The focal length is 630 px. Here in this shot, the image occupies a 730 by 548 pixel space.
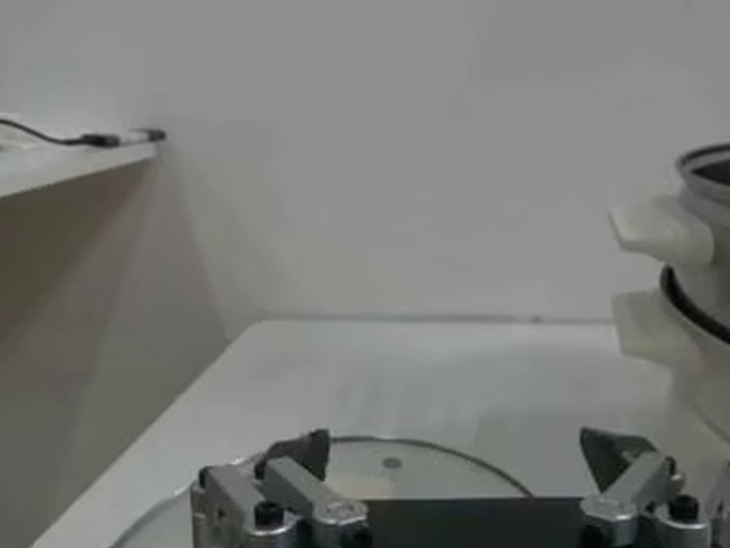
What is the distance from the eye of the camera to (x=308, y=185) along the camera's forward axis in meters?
0.70

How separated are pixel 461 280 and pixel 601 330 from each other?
16.2 cm

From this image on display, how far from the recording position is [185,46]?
2.252ft

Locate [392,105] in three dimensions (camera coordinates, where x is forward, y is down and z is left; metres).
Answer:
(0.655, -0.174, -0.030)

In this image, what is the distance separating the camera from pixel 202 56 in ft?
2.25

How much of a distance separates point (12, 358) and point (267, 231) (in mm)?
404

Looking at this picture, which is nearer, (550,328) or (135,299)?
(550,328)

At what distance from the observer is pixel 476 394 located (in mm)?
547

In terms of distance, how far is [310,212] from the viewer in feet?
2.33

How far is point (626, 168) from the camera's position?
0.62 metres

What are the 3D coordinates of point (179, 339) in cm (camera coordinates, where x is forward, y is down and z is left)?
(79.7, 8.2, 22.8)

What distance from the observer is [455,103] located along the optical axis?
0.64m

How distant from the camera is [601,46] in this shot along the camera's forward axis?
0.59 meters

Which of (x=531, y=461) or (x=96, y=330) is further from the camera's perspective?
(x=96, y=330)

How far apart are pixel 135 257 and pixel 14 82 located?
0.759ft

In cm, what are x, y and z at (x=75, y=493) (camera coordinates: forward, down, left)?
(90.9, 31.0, 40.7)

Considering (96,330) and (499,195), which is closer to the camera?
(499,195)

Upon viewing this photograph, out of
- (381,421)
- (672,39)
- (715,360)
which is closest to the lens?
(715,360)

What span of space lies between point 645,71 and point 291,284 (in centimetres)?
44.2

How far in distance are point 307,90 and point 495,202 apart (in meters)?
0.23

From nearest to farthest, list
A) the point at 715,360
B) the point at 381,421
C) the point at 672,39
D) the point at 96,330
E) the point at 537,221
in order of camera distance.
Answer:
the point at 715,360, the point at 381,421, the point at 672,39, the point at 537,221, the point at 96,330

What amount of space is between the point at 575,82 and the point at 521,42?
0.07m

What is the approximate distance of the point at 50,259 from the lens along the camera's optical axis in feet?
2.62
